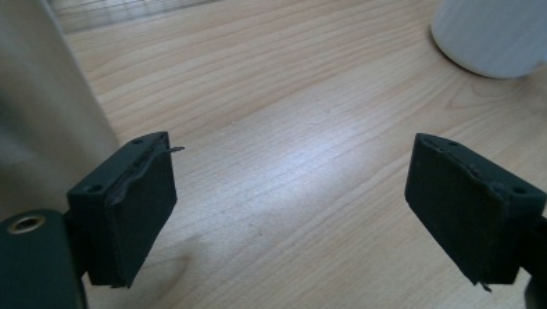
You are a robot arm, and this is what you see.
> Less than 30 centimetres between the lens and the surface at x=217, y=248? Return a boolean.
true
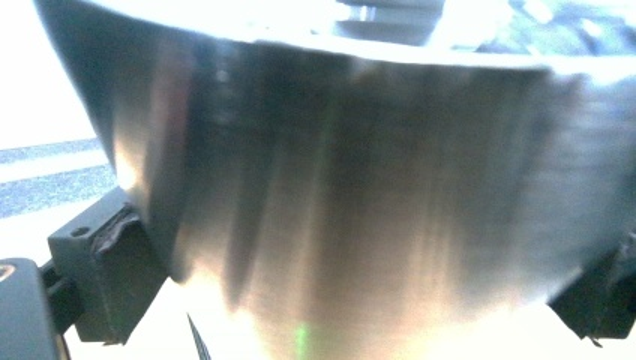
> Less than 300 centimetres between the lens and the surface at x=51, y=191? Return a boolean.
true
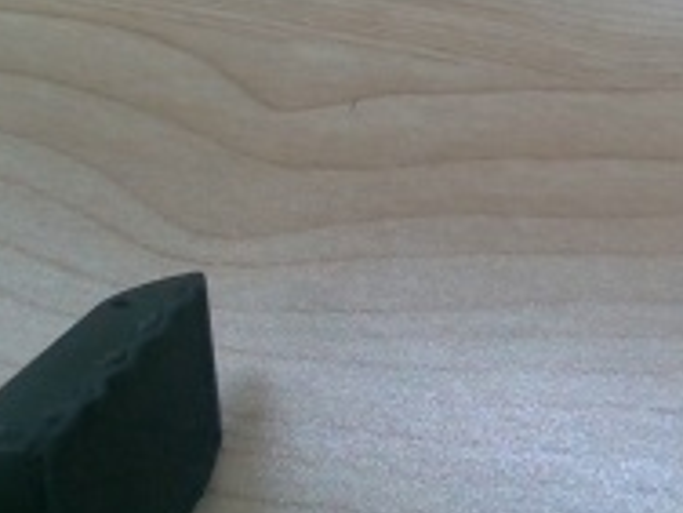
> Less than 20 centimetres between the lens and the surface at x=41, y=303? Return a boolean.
true
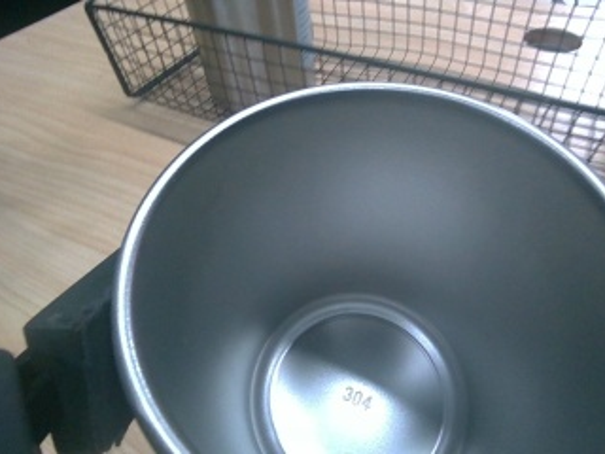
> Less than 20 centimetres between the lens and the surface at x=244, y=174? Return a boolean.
true
